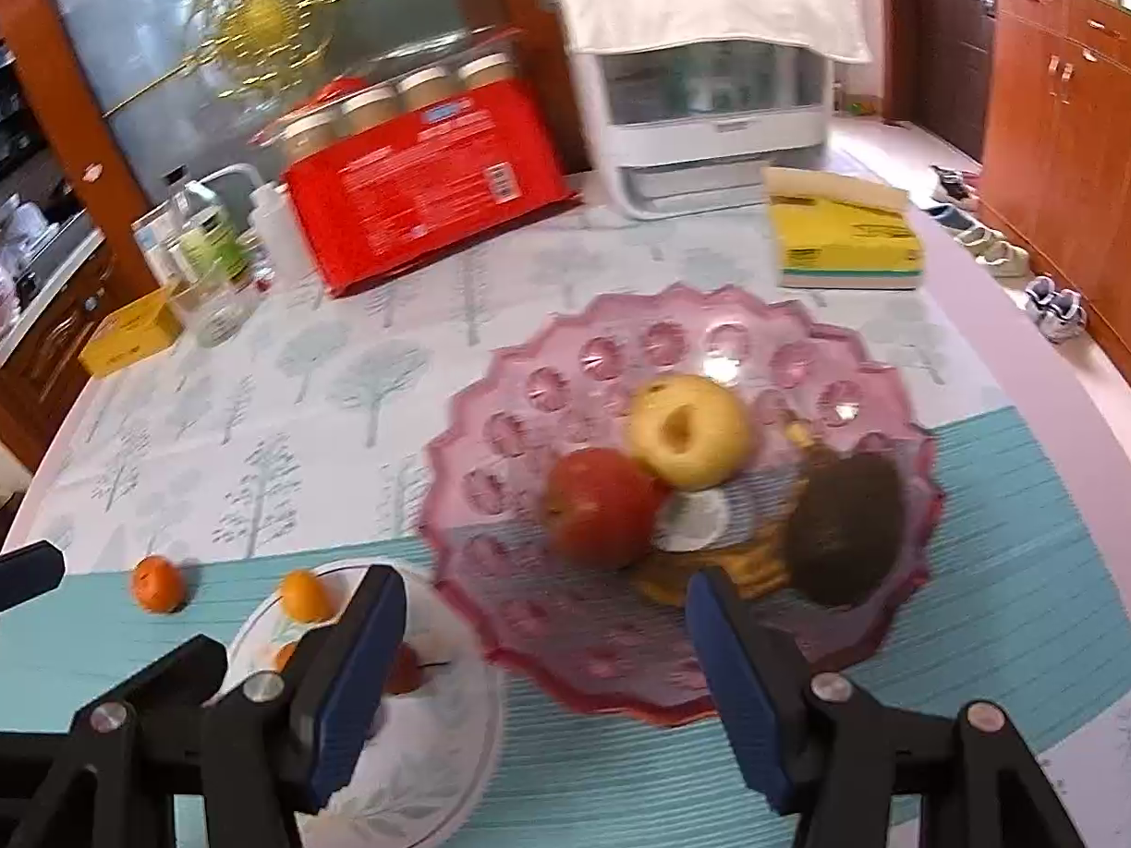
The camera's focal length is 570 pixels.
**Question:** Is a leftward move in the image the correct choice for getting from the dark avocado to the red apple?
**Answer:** Yes

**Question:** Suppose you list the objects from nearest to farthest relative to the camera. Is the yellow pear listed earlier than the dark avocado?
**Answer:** No

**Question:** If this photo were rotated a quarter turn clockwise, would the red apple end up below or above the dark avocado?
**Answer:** Above

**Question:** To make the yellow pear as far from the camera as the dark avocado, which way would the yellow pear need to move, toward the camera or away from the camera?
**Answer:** Toward the camera

